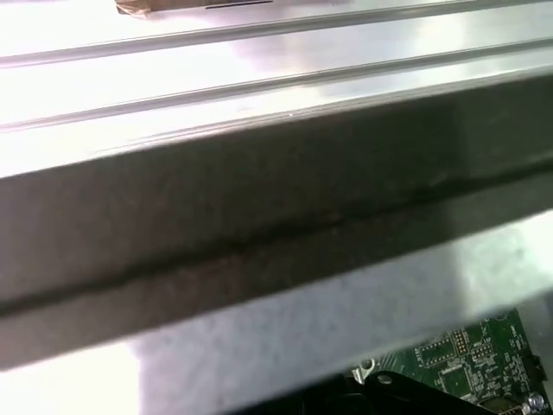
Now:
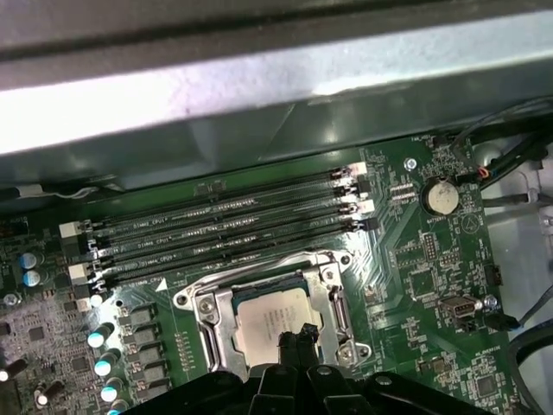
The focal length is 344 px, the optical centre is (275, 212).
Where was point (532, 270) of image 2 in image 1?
out of view
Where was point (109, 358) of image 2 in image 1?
out of view
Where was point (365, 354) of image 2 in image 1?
out of view
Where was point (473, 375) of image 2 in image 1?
out of view
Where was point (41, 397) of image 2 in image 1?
out of view
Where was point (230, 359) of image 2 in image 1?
out of view
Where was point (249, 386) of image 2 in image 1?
on the gripper
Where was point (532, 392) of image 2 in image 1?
out of view
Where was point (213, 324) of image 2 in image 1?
out of view
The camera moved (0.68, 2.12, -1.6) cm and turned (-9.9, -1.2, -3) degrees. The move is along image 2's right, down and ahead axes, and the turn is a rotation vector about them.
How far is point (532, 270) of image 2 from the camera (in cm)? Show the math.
Same point in image 1: out of view, so can't triangulate
Depth by eye ≈ 23.7 cm
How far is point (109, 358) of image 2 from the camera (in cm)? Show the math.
Same point in image 1: out of view, so can't triangulate
Depth by eye ≈ 17.8 cm
